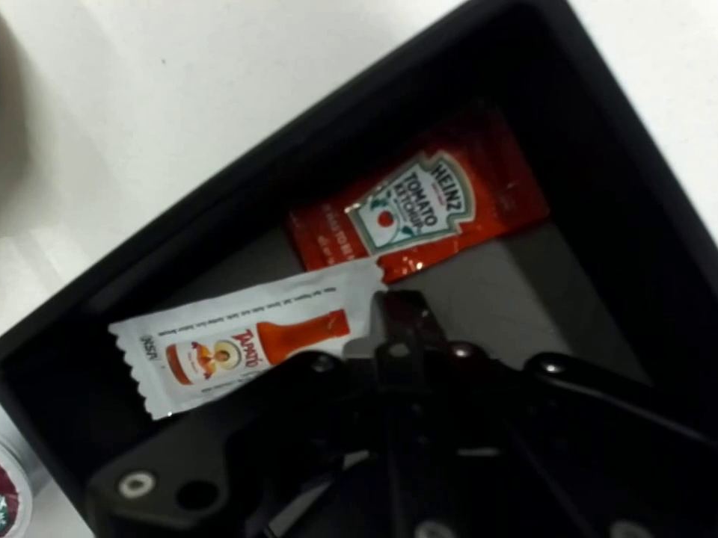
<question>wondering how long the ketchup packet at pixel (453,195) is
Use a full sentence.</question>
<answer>The longest side of the ketchup packet at pixel (453,195) is approximately 7.1 centimetres.</answer>
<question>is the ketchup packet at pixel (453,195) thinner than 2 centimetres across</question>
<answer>Nope</answer>
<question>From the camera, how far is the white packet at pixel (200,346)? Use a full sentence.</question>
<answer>Along the camera's viewing axis, the white packet at pixel (200,346) is 17.8 centimetres out.</answer>
